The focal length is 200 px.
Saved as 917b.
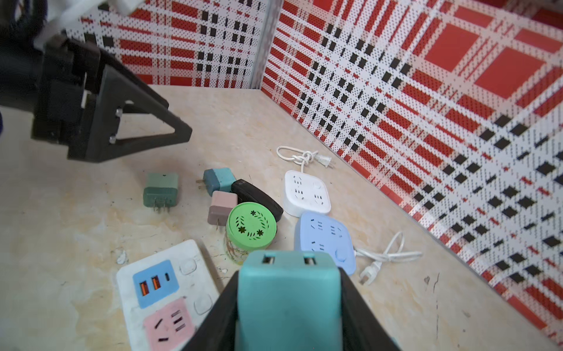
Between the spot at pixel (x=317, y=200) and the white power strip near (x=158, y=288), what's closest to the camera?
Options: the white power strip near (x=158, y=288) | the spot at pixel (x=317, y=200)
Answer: the white power strip near (x=158, y=288)
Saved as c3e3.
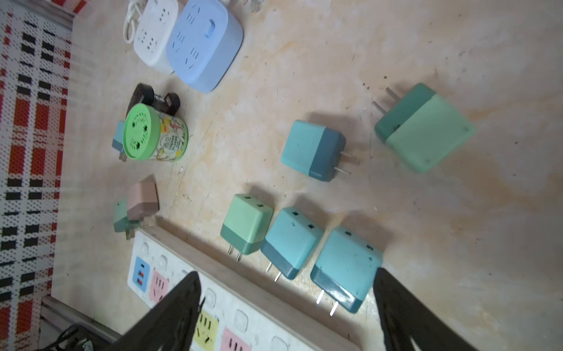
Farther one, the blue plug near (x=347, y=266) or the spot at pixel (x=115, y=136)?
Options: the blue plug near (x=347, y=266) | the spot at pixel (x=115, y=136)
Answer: the spot at pixel (x=115, y=136)
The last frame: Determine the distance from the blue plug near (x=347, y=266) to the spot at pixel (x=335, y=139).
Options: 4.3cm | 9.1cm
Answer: 9.1cm
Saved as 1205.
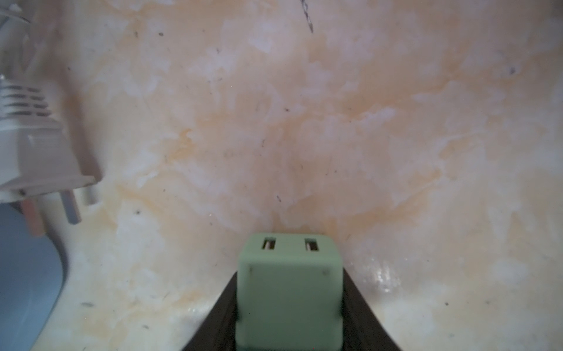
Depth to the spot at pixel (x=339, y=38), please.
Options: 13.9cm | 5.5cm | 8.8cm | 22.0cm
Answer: 8.8cm
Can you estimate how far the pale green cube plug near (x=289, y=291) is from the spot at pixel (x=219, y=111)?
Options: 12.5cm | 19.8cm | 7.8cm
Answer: 7.8cm
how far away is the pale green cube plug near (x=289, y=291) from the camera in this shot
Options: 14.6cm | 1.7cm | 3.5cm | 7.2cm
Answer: 7.2cm
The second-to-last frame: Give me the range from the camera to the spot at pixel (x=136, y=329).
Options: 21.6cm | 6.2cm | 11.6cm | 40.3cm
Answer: 6.2cm
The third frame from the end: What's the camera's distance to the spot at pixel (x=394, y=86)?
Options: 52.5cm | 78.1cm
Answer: 52.5cm
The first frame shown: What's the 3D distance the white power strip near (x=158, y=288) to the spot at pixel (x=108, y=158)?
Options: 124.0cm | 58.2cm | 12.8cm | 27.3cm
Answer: 12.8cm
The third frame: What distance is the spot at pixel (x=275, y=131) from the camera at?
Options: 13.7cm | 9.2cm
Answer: 9.2cm
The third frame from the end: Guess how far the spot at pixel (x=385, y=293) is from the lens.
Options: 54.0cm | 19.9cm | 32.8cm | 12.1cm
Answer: 32.8cm
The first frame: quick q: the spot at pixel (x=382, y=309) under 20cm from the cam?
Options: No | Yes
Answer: No
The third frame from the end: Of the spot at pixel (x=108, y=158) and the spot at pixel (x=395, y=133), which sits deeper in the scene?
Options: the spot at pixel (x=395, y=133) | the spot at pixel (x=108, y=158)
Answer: the spot at pixel (x=395, y=133)
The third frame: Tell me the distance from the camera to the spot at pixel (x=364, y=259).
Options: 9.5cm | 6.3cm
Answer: 9.5cm
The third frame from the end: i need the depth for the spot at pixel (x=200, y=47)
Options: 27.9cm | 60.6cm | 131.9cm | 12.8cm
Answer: 60.6cm
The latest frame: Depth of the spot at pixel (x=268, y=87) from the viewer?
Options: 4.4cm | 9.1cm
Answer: 9.1cm
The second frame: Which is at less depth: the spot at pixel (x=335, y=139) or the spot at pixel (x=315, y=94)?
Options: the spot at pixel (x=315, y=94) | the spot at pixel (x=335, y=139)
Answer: the spot at pixel (x=335, y=139)
